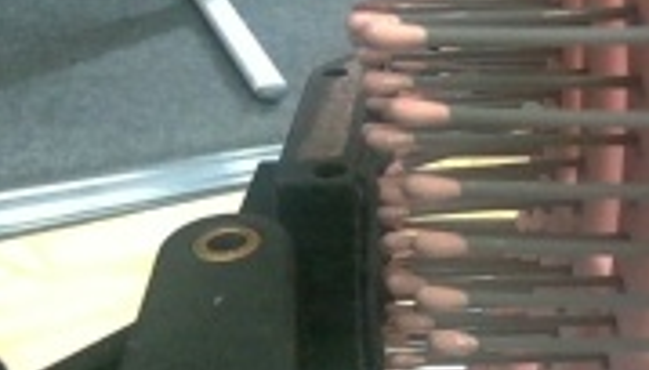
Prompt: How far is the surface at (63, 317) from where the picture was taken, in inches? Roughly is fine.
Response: 14 inches

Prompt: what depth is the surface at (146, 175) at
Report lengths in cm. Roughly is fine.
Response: 135 centimeters

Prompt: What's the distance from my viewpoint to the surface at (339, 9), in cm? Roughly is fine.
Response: 190 centimeters

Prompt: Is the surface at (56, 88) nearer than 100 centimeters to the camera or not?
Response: no

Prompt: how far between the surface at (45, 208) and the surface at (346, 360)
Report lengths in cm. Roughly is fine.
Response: 124 centimeters

